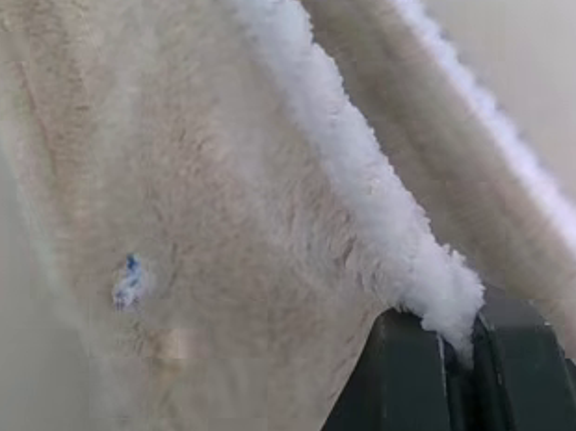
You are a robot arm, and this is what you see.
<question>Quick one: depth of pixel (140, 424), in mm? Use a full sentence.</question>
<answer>The z-distance from the camera to pixel (140, 424) is 132 millimeters.</answer>
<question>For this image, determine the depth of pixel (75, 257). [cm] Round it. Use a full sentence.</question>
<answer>In camera coordinates, pixel (75, 257) has a depth of 15 centimeters.</answer>
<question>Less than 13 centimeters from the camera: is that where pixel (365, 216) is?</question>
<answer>yes</answer>
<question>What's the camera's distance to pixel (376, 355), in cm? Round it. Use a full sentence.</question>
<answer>Relative to the camera, pixel (376, 355) sits at a depth of 7 centimeters.</answer>
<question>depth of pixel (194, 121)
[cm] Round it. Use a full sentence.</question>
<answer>The distance between the lens and pixel (194, 121) is 14 centimeters.</answer>
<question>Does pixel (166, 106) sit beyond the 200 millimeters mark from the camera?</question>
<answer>no</answer>
